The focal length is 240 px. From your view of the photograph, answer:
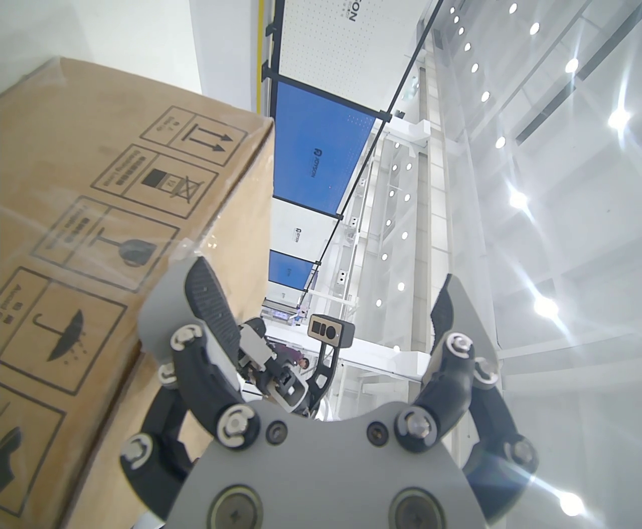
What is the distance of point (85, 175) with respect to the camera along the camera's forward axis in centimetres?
10.2

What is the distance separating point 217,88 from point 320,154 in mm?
1229

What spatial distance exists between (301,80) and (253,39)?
1.575 ft

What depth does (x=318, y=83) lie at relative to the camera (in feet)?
6.397

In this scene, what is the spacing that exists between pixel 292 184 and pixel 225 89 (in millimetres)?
1413

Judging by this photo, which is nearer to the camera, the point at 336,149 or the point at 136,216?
the point at 136,216

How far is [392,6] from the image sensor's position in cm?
143.7

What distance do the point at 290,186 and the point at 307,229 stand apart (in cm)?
73.1

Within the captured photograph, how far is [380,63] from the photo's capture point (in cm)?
172.8

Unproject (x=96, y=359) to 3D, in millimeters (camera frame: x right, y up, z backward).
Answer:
(-74, -30, -72)

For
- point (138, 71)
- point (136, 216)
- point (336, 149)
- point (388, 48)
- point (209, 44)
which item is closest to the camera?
point (136, 216)

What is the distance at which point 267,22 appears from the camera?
65.26 inches

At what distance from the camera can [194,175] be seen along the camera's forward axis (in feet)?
0.366

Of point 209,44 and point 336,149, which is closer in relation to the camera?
point 209,44

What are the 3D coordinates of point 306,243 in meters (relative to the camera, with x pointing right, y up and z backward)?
(-0.315, 0.328, -3.779)

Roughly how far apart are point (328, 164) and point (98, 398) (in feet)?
8.945

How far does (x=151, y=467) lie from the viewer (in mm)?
59

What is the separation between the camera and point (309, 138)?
7.782 feet

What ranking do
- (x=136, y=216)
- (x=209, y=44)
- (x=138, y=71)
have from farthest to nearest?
(x=209, y=44) → (x=138, y=71) → (x=136, y=216)

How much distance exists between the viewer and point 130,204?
99mm

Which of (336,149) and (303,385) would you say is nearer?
(303,385)

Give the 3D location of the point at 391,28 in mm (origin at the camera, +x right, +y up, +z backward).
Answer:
(439, 1617, -1541)

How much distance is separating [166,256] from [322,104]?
2.435 m
